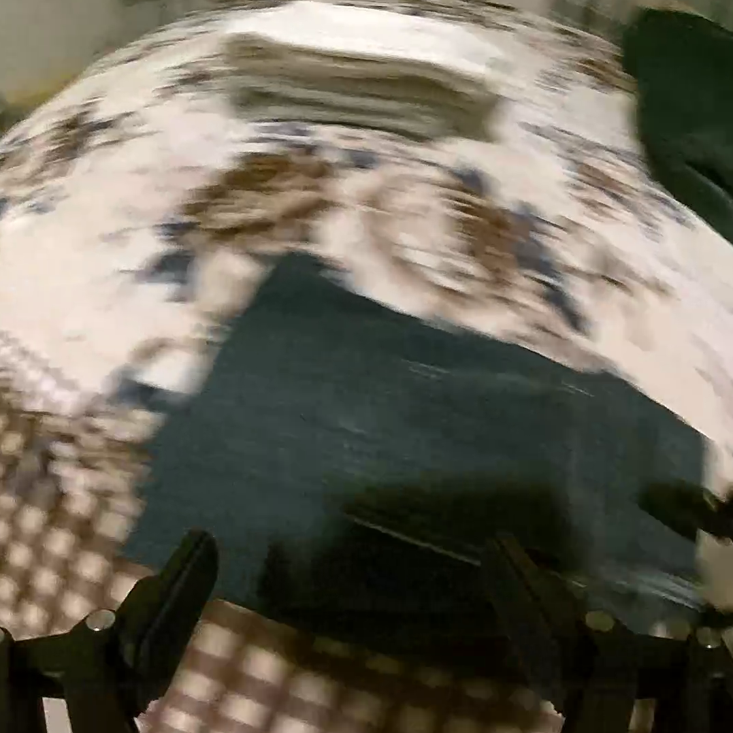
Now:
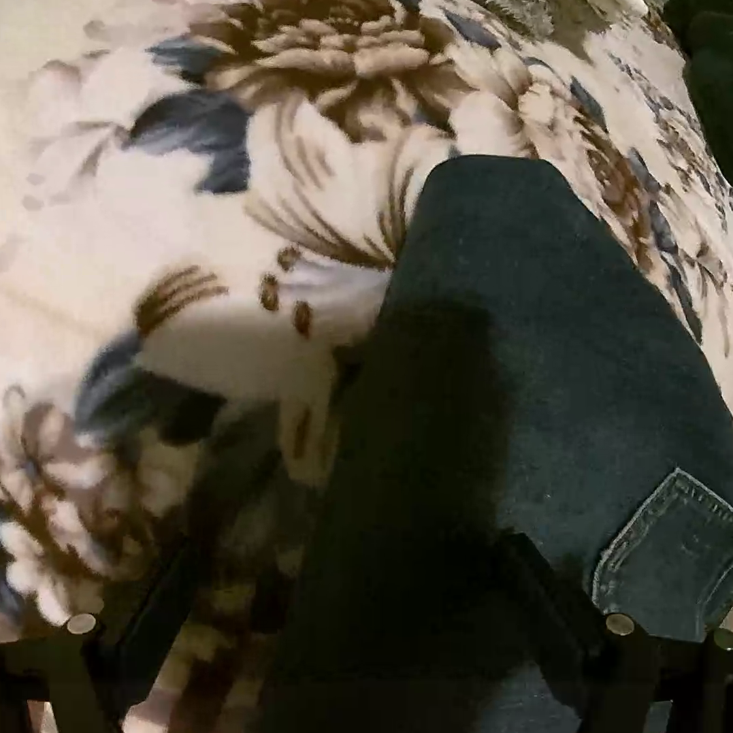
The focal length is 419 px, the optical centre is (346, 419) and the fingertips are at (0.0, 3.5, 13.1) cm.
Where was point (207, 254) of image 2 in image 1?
[170, 330]
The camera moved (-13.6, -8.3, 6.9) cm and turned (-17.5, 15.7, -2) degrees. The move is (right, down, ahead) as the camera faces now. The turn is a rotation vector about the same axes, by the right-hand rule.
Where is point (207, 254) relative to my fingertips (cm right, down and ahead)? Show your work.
In image 1: (170, 330)
Lens distortion: too large to triangulate
Estimated depth ≈ 12.3 cm
Right of the camera ≈ -4.5 cm
Down from the camera ≈ -5.4 cm
Offset = (right, down, depth) - fingertips = (-4.5, -5.4, 12.3) - (0.0, 3.5, 13.1) = (-4.5, -8.9, -0.8) cm
Between the fingers? no
